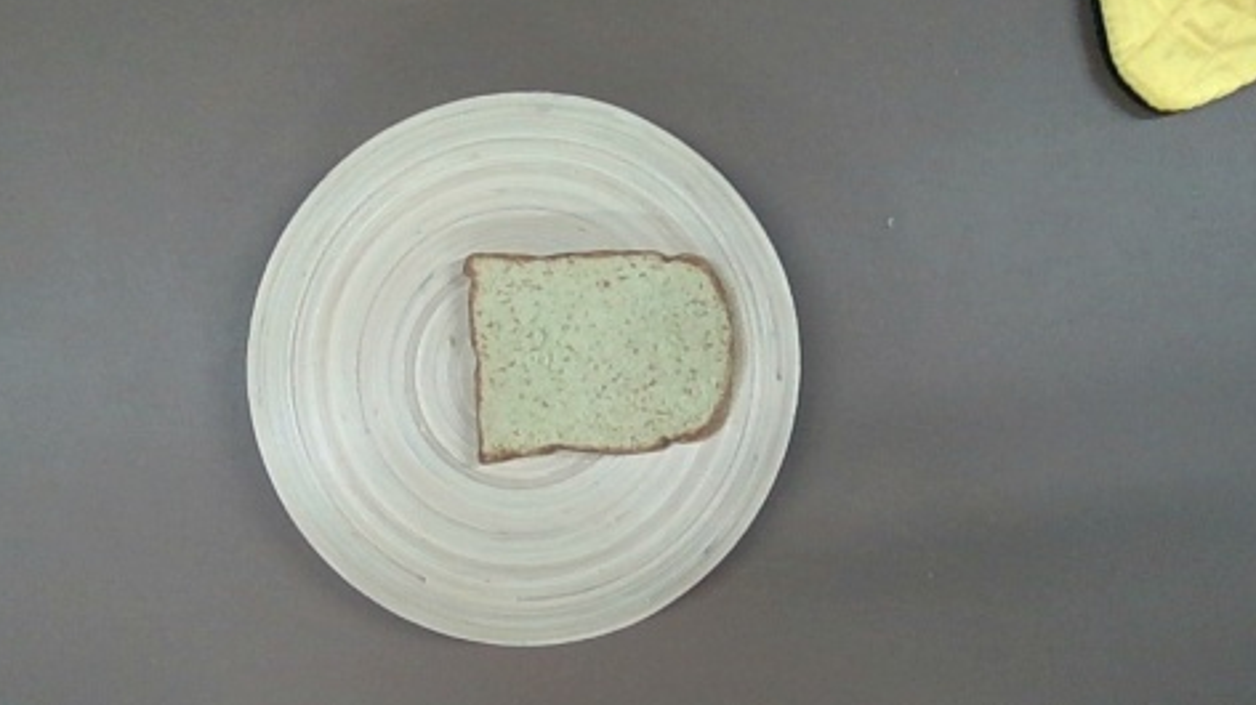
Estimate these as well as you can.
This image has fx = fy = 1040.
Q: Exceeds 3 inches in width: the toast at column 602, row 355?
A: yep
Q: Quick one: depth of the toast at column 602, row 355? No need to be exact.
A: 22 inches
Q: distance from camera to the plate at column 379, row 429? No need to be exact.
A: 23 inches
